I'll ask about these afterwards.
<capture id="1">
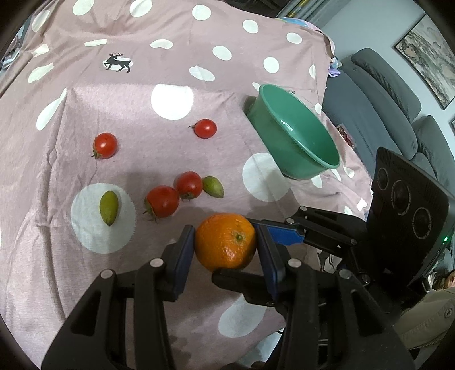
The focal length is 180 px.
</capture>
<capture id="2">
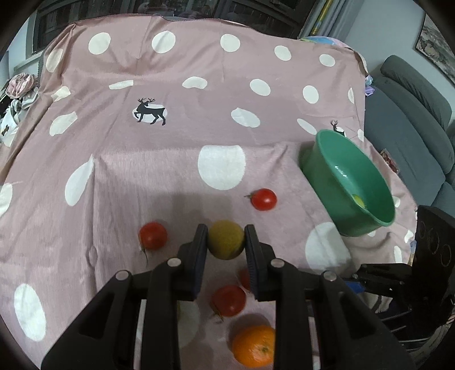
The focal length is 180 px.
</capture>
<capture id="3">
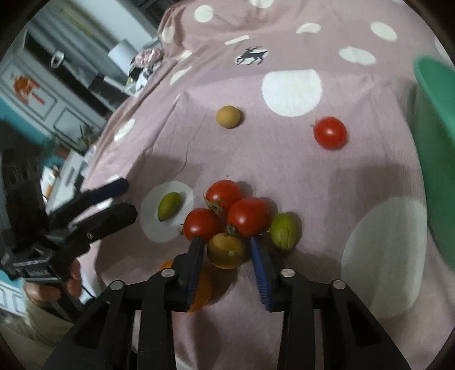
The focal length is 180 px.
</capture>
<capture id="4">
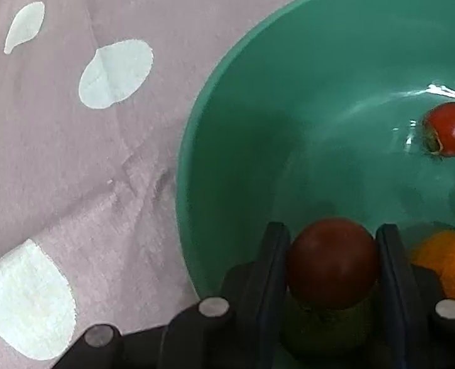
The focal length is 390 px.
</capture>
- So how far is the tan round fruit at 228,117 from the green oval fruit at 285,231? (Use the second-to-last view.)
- 13.5 cm
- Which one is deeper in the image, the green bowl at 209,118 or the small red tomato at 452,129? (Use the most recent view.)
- the small red tomato
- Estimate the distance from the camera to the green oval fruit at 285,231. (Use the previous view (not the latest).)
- 10.7 cm
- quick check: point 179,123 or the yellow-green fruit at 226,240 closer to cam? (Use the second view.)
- the yellow-green fruit at 226,240
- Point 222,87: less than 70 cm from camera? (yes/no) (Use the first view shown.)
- yes
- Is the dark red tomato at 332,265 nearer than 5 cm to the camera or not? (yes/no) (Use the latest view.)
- no
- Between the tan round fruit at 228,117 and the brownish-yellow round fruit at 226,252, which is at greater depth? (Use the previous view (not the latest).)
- the tan round fruit
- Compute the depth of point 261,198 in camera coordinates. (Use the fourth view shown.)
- 18.0 cm
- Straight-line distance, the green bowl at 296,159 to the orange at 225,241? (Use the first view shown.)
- 19.2 cm
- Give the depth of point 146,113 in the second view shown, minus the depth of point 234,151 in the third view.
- 10.2 cm
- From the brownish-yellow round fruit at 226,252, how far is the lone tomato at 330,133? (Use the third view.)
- 11.9 cm
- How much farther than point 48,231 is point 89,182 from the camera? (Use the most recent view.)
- 4.7 cm
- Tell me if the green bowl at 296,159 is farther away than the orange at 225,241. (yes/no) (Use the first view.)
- yes
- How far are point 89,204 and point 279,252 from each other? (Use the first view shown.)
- 15.9 cm
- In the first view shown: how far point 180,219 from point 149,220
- 3.2 cm
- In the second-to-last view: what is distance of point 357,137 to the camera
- 11.1 cm
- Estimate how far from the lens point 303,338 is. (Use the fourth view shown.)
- 13.0 cm
